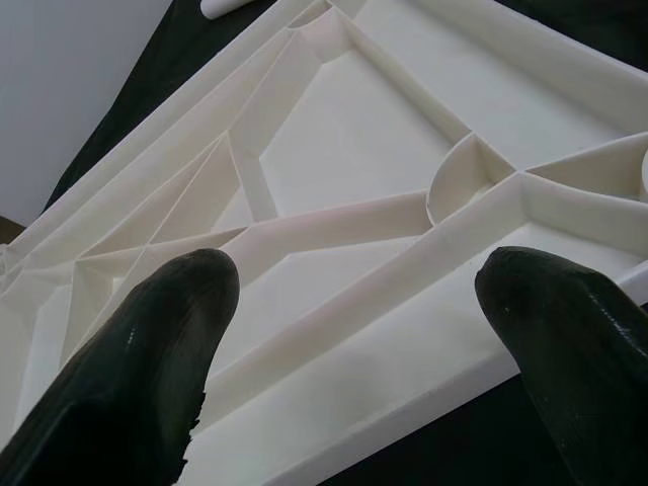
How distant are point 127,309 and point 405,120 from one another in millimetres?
207

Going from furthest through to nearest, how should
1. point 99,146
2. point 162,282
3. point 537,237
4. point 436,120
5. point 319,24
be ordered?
point 99,146
point 319,24
point 436,120
point 537,237
point 162,282

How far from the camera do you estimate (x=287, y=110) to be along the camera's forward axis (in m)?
0.320

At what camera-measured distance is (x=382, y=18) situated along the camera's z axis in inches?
11.99

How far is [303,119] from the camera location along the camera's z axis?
307 mm

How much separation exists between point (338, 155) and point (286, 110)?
3.32 inches

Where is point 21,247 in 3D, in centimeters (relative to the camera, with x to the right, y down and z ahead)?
(-28.4, 0.4, 37.1)

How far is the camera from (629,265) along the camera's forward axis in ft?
0.453

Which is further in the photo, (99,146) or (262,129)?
(99,146)

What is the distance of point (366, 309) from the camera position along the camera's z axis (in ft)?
0.610

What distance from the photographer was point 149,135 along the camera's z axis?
36.7 cm

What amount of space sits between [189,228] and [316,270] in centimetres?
11.0

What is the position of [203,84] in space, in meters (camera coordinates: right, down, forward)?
(-0.112, -0.141, 0.360)

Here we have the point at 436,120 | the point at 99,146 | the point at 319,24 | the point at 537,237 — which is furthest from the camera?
the point at 99,146

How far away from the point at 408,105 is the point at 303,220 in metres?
0.096

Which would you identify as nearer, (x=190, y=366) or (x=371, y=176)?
(x=190, y=366)

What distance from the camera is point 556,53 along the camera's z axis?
7.34 inches

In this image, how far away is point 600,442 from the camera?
0.208ft

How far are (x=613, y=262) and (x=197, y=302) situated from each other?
140 mm

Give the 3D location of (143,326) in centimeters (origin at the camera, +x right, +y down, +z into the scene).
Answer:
(-2.9, 1.3, 6.4)

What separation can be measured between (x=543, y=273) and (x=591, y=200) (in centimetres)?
8.4

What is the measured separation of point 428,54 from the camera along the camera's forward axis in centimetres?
25.4

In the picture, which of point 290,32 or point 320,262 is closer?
point 320,262
